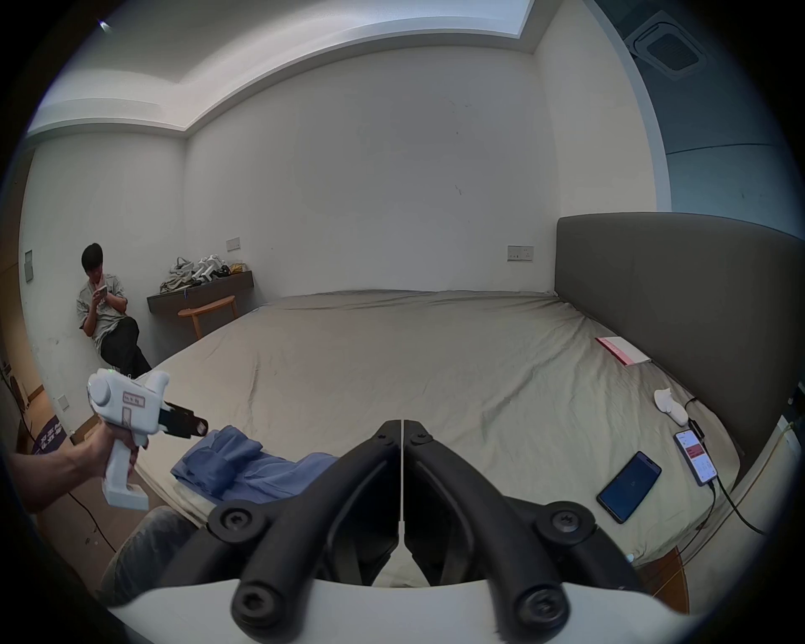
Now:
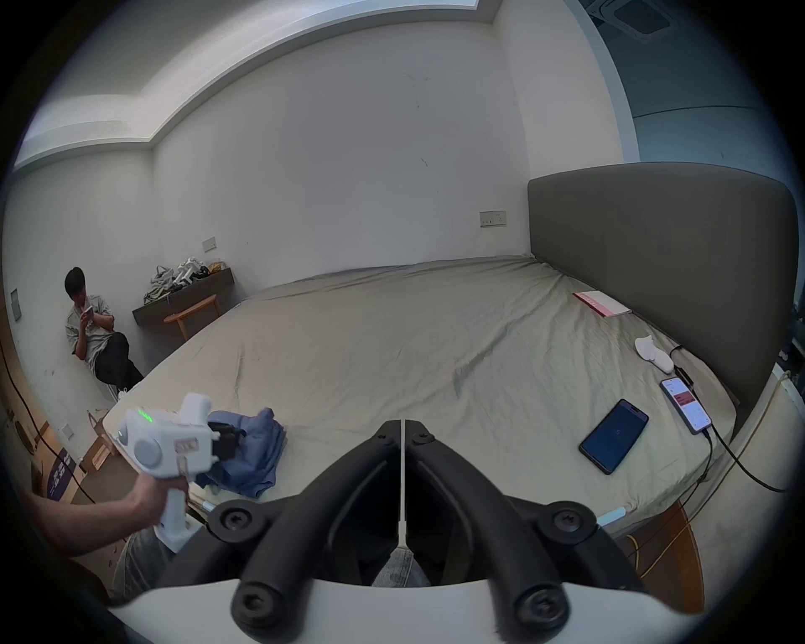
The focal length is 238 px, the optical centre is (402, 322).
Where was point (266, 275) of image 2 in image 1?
[287, 283]
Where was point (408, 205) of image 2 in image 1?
[438, 231]
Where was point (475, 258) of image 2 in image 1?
[499, 292]
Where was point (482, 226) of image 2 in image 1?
[509, 260]
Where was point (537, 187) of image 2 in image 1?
[567, 226]
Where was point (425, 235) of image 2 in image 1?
[451, 263]
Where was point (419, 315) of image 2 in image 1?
[445, 348]
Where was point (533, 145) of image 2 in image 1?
[565, 183]
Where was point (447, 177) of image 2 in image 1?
[480, 207]
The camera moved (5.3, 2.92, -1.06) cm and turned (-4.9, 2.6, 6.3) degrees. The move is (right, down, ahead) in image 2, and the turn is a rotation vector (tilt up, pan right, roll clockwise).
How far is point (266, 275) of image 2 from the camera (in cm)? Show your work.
In image 1: (287, 283)
Lens distortion: too large to triangulate
Depth ≈ 159.5 cm
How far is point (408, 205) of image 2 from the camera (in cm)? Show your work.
In image 1: (438, 231)
Lens distortion: too large to triangulate
Depth ≈ 135.2 cm
